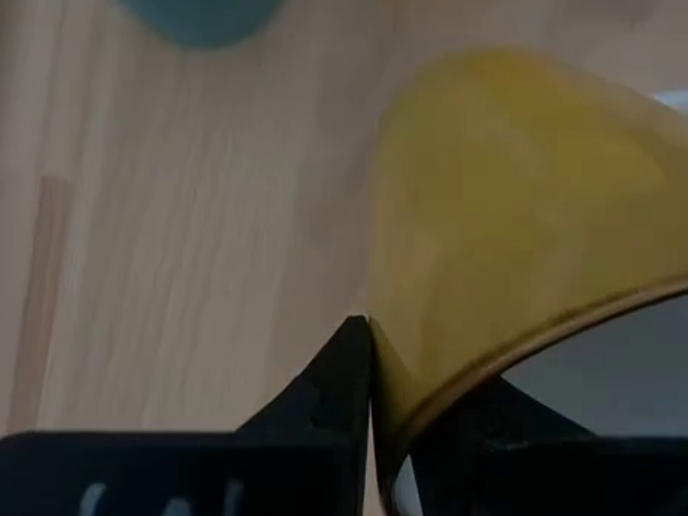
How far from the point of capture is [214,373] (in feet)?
0.697

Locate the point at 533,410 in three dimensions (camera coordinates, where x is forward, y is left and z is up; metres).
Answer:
(0.064, -0.025, -0.021)

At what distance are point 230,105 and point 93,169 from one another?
64 mm

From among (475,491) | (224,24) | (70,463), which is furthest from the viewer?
(224,24)

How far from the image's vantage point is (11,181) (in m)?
0.246

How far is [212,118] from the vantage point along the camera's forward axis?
8.13 inches

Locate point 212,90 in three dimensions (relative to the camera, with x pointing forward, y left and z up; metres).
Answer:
(0.206, 0.056, 0.072)

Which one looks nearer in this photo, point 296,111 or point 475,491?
point 475,491

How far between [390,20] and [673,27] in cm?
17.7

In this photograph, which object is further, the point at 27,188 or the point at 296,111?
the point at 27,188

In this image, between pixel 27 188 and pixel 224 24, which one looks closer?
pixel 224 24

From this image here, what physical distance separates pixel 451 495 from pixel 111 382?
183 millimetres

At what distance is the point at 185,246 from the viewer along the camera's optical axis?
209 millimetres

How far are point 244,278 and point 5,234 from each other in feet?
0.449

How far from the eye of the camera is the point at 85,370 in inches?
8.21

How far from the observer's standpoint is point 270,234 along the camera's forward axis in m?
0.211

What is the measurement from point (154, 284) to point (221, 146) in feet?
0.216

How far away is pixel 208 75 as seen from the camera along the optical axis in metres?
0.206

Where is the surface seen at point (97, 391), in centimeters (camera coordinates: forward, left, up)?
(20.9, 10.7, -5.8)

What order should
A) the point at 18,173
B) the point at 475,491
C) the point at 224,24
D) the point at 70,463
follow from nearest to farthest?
1. the point at 70,463
2. the point at 475,491
3. the point at 224,24
4. the point at 18,173

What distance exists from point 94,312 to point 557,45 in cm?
27.1

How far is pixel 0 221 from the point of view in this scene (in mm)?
246

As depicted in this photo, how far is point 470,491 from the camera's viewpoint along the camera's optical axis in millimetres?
61
